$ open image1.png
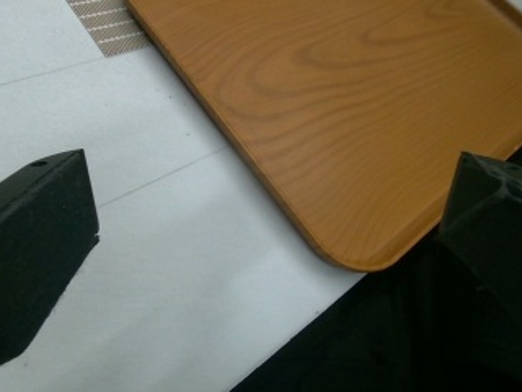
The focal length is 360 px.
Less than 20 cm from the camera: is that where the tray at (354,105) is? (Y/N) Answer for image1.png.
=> N
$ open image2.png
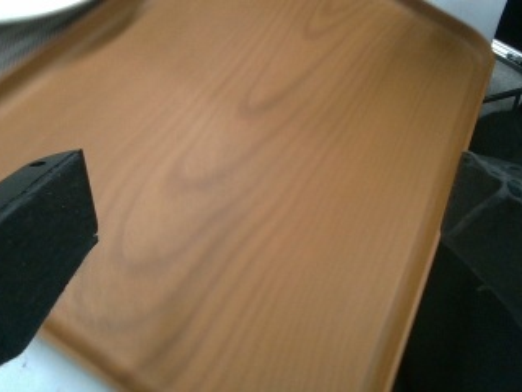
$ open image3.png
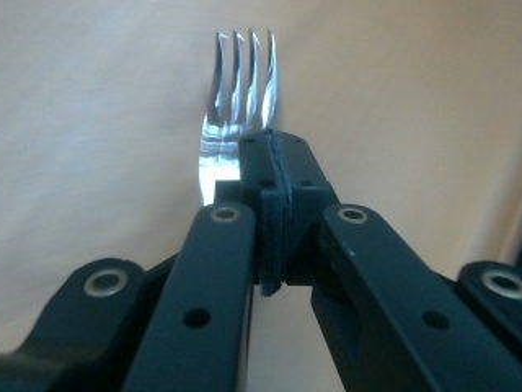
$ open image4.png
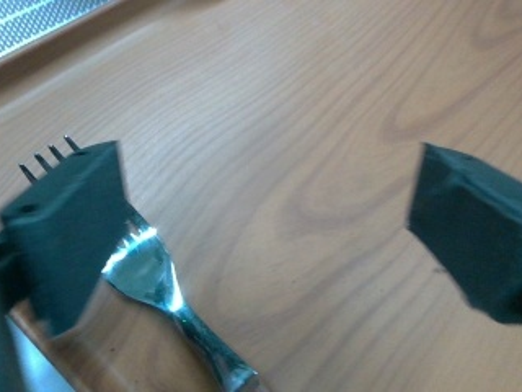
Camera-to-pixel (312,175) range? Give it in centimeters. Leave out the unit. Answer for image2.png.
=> 22.8
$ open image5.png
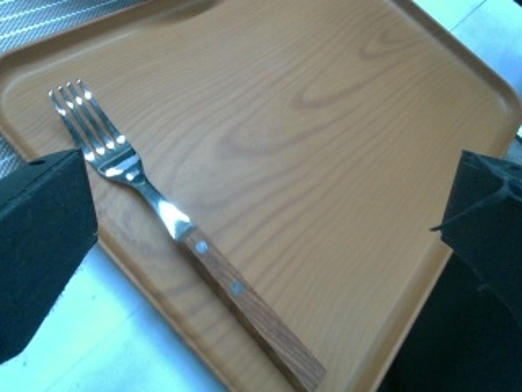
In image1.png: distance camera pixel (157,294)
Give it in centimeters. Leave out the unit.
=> 16.3
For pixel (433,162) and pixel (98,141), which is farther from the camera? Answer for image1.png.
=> pixel (433,162)
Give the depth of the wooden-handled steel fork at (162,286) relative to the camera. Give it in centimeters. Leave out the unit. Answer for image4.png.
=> 12.9
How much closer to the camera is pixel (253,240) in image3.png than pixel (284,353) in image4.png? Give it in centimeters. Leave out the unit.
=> 6.6
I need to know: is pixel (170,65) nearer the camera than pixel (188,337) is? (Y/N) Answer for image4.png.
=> N
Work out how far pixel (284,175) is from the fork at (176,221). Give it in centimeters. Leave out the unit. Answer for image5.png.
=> 7.9
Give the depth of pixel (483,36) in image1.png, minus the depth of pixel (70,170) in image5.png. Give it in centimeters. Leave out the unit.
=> 28.4
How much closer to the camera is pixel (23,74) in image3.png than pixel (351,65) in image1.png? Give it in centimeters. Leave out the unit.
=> 17.4
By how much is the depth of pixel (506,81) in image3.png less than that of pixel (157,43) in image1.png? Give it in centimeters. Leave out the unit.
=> 4.6
